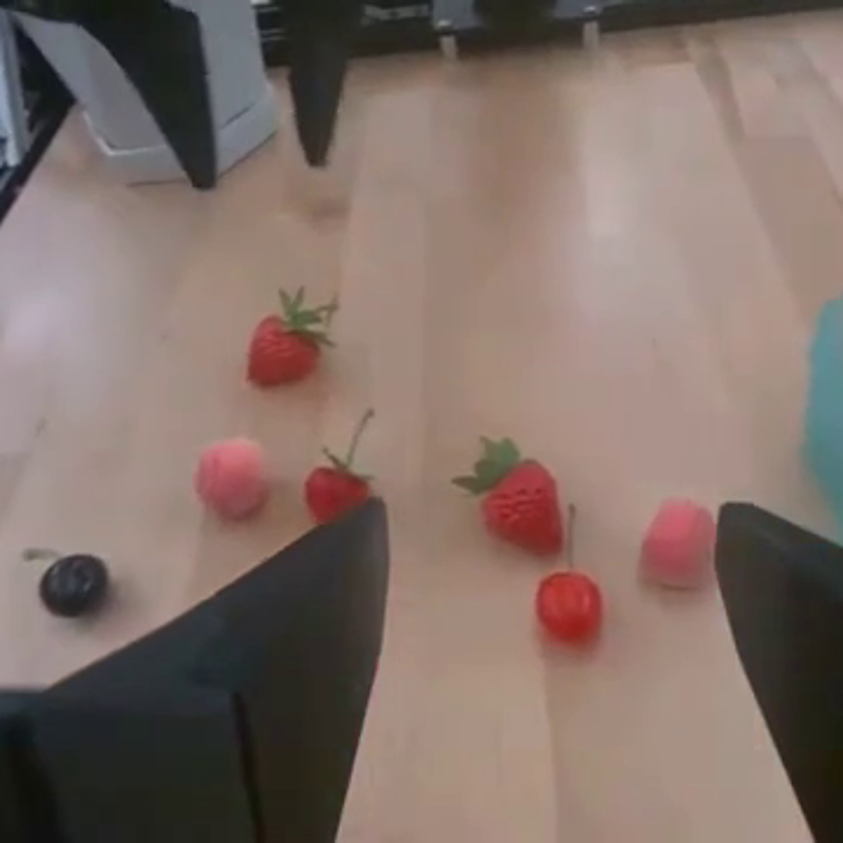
wrist camera vertical offset from the tool axis to the small red fruit
Report lengths in centimeters. Reply in plain English.
Move 10.2 centimetres down.

How much do the fingers need to go left or right to get in line with the small red fruit in centimeters? Reply in plain English.
1.6 centimetres right.

how far forward must the claw go to be level with the small red fruit
Report lengths in centimeters. Reply in plain English.
13.6 centimetres or so.

How far is the red strawberry from the end effector fingertips in centimeters? Reply in plain English.
Around 18.5 centimetres to the red strawberry.

